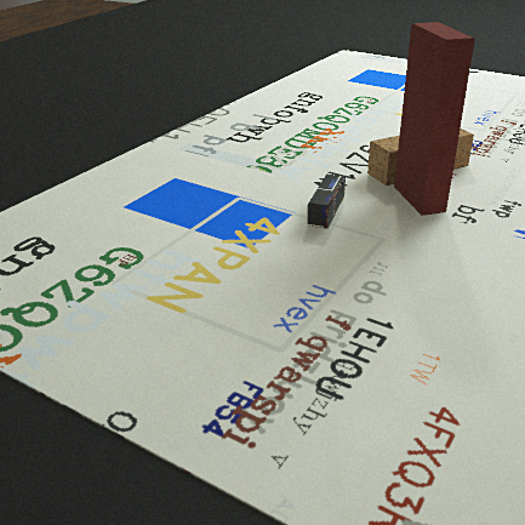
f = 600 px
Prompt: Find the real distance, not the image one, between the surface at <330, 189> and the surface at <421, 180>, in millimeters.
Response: 65 millimetres.

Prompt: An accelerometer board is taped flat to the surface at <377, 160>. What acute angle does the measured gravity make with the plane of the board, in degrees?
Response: 0°.

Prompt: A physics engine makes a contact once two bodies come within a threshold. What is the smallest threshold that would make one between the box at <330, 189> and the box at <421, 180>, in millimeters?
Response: 44 millimetres.

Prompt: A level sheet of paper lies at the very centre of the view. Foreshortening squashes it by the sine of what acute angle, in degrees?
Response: 33°.

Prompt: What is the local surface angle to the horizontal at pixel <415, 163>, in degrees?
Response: 90°.

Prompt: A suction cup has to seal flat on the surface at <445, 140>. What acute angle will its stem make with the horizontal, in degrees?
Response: 0°.

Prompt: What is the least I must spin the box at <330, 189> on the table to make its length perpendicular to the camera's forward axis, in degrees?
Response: 70°.

